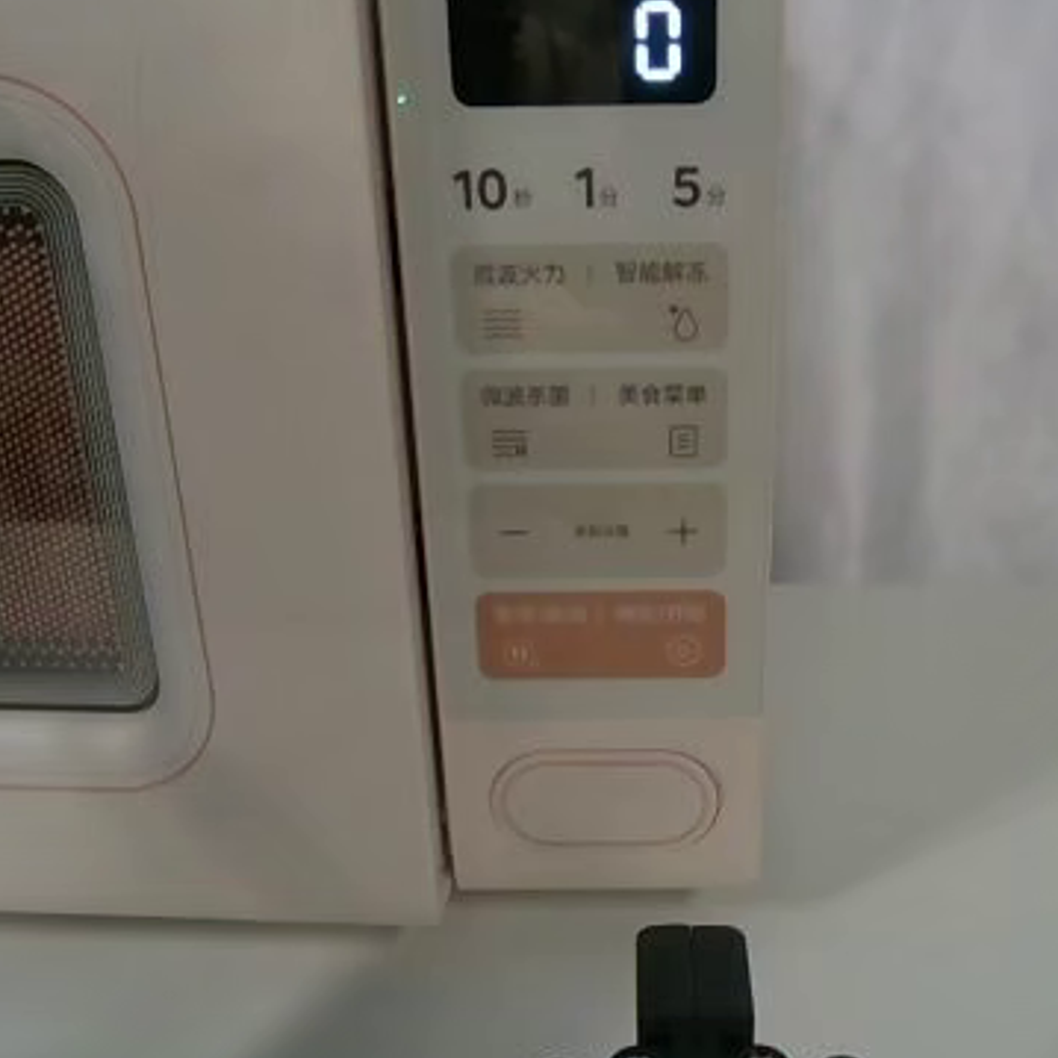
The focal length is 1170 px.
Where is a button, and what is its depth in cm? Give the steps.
Location: (558, 797)
Edges: (493, 798), (717, 798)
Span in pixels = 717 - 493 = 224 px
Actual span ~ 5.6 cm
Depth = focal length * actual span / span in pixels = 1170 * 5.6 / 224 = 29.2 cm
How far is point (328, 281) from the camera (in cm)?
24.3
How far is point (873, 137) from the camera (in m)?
0.517
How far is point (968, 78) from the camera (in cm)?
50.6
